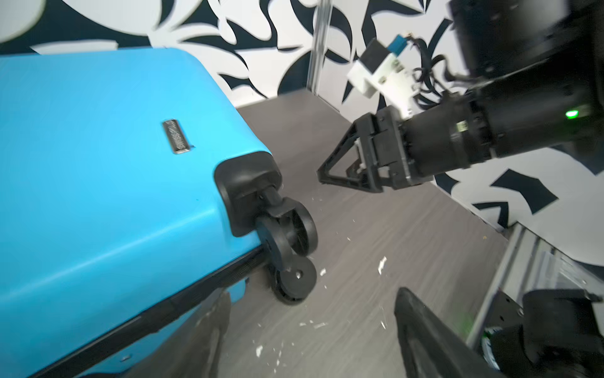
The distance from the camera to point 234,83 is 636 mm.
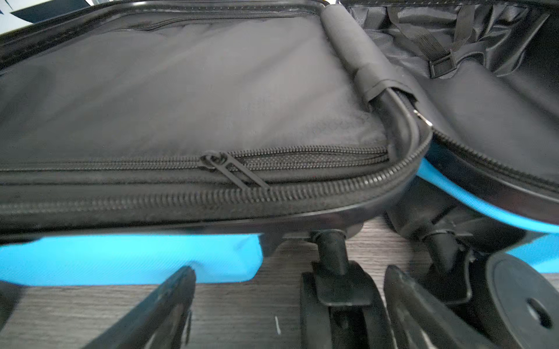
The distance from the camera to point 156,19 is 278 mm.
